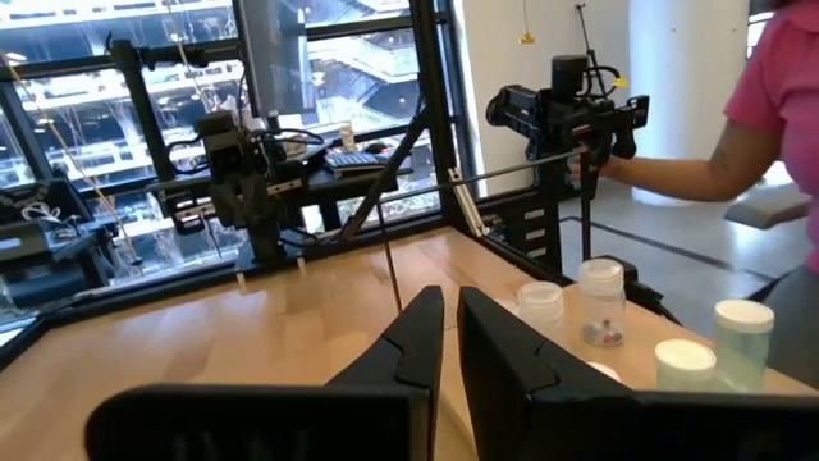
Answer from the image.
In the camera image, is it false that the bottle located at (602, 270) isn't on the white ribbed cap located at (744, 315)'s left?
yes
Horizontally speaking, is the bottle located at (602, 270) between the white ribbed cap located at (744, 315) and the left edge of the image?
yes
